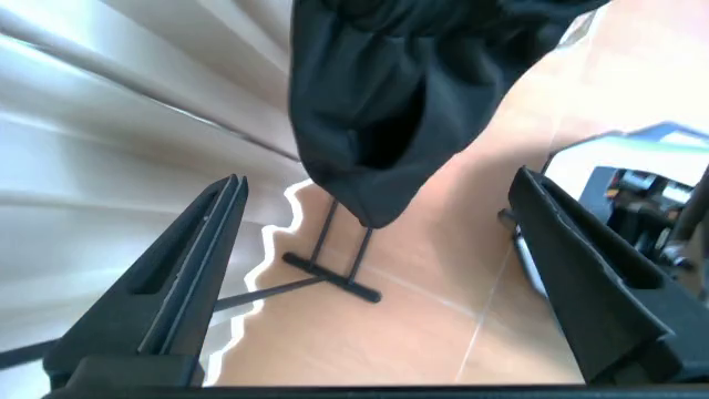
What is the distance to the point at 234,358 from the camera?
1533mm

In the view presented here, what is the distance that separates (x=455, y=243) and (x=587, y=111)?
0.604m

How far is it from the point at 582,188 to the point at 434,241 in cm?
51.7

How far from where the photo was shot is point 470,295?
1242mm

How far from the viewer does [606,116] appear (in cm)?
114.0

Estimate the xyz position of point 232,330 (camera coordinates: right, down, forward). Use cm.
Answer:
(-50.3, 54.0, 151.2)

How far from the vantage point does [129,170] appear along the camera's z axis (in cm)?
67.8

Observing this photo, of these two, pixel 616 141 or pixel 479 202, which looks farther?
pixel 479 202

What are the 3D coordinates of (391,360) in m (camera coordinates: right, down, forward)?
(0.145, 0.578, 1.314)

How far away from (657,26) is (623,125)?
12.82 inches

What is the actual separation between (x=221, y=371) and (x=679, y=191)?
1.699 metres

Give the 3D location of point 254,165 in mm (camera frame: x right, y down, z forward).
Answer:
(-295, -110, 1090)

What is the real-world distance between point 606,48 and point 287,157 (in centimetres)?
110.9

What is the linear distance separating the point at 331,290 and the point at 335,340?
0.190 meters

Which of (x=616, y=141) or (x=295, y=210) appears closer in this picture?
(x=616, y=141)

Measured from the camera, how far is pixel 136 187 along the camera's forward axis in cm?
70.7

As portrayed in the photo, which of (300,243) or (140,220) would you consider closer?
(140,220)

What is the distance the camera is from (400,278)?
1.339 meters

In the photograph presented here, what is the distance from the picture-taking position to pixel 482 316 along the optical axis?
1218 mm

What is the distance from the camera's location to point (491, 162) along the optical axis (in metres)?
1.260

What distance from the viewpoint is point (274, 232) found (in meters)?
1.487
